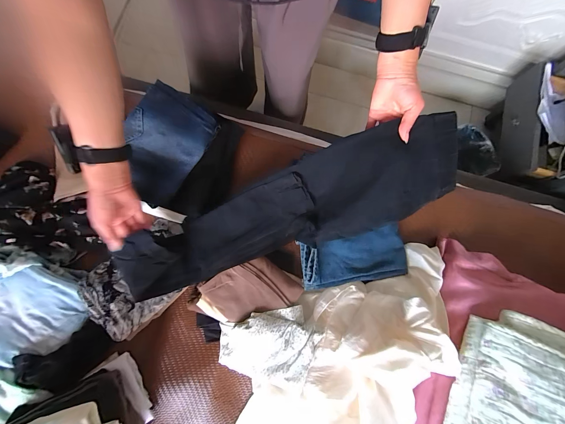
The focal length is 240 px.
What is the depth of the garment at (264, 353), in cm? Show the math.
Edge pixels: (220, 337), (322, 337)
Real span ≈ 22.1 cm
Span in pixels = 322 − 220 = 102 px
Distance = focal length × real span / span in pixels = 240 × 22.1 / 102 = 52.0 cm
